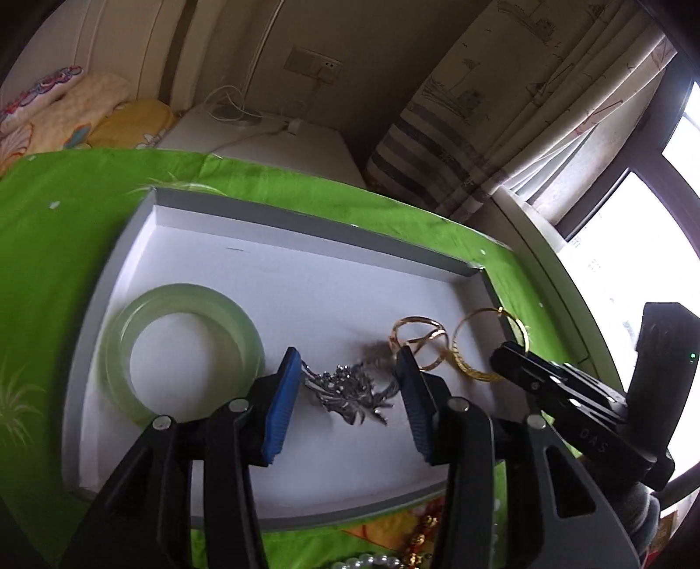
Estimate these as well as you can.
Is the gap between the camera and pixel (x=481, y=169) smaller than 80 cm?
Yes
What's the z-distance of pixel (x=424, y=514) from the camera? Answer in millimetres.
111 mm
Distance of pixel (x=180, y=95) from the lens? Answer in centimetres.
53.7 cm
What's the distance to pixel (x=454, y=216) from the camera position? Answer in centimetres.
53.7 cm
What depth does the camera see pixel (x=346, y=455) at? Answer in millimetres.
120 mm
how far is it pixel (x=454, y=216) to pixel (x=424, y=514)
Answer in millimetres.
544 mm
